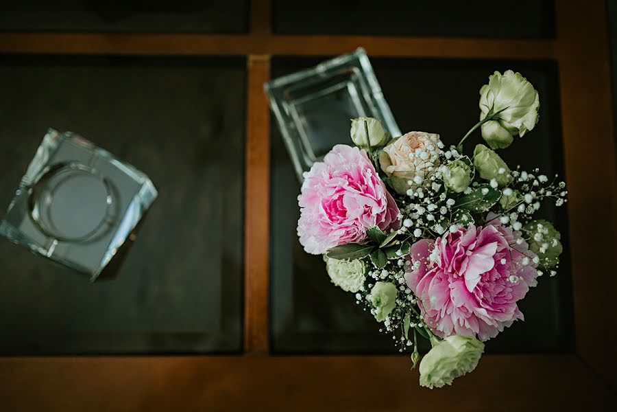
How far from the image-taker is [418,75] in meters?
0.69

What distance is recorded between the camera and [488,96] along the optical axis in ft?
1.38

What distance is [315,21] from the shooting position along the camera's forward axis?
0.70 metres

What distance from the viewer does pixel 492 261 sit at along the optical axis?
0.36 metres

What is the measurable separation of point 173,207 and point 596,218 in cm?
60

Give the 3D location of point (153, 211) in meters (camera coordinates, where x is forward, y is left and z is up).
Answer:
(0.66, 0.22, -0.01)

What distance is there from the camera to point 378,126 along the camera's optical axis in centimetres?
42

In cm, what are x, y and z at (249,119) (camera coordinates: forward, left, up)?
(67, 8, 13)

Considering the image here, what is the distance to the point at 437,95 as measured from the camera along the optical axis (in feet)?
2.26

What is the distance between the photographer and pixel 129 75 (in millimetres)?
682

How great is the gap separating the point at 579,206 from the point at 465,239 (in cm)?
39

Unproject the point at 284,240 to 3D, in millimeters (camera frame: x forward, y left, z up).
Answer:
(662, 35, -49)

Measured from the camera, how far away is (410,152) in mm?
408

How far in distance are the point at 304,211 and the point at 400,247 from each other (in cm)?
9

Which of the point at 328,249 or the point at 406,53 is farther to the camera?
the point at 406,53

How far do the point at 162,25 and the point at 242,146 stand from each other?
221mm

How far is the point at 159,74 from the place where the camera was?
2.23ft

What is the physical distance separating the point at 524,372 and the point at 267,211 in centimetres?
42

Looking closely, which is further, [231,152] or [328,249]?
[231,152]

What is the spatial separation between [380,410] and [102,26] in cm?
68
